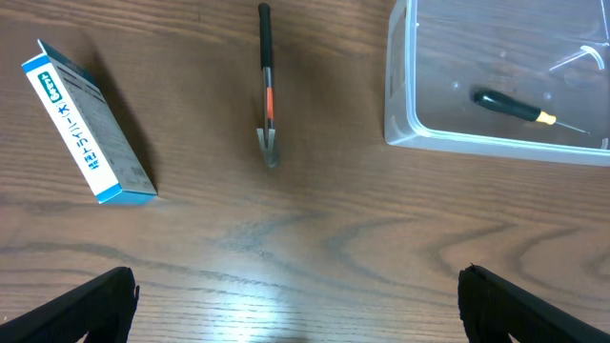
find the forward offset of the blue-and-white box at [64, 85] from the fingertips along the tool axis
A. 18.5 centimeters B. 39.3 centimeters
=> A
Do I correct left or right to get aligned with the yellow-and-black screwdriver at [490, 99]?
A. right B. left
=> A
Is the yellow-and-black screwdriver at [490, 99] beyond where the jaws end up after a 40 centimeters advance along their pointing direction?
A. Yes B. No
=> B
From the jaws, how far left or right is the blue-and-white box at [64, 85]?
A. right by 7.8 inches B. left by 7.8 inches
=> B
